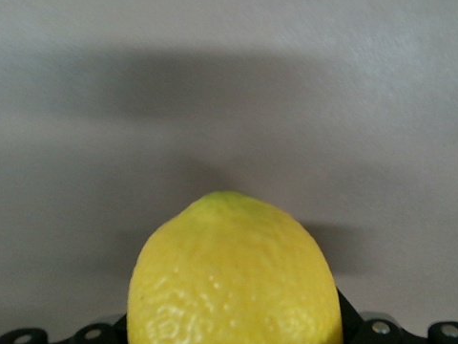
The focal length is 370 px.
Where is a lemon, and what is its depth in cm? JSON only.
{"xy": [234, 299], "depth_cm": 9.6}
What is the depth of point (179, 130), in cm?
17.8
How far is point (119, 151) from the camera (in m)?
0.181
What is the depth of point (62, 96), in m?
0.176
